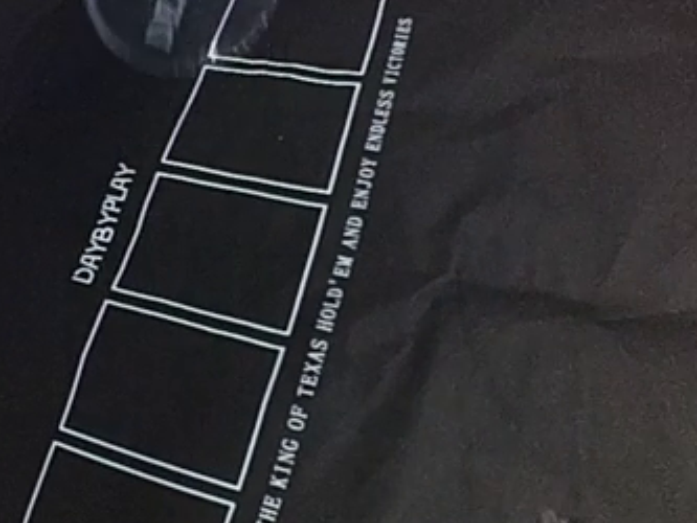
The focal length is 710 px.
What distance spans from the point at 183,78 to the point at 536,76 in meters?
0.20

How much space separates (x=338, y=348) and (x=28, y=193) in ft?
0.65

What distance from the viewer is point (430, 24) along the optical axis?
405 millimetres

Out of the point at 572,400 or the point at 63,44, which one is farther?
the point at 63,44

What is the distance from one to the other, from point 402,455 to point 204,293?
124mm

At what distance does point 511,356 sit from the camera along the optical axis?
1.069 feet

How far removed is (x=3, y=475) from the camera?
31.4cm

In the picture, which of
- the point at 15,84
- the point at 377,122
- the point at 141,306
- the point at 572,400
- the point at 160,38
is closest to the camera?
the point at 160,38

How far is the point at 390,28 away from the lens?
1.330 feet

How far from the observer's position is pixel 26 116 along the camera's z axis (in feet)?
1.31

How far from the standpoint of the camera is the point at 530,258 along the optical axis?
0.34 m

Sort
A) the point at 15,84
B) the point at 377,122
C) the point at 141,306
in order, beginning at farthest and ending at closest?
1. the point at 15,84
2. the point at 377,122
3. the point at 141,306

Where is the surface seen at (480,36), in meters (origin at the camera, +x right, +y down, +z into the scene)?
(0.079, -0.129, 0.398)

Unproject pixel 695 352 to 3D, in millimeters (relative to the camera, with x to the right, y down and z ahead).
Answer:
(169, 46, 318)

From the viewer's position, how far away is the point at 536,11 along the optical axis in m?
0.40

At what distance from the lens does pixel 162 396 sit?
1.076 ft

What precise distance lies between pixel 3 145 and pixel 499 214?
290 mm

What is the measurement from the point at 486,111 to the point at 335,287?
128 mm

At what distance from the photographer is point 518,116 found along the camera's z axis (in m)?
0.38

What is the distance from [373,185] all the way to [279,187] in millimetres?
49

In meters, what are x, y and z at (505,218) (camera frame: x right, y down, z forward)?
(0.079, -0.021, 0.353)

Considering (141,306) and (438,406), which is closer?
(438,406)

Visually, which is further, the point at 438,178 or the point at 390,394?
the point at 438,178
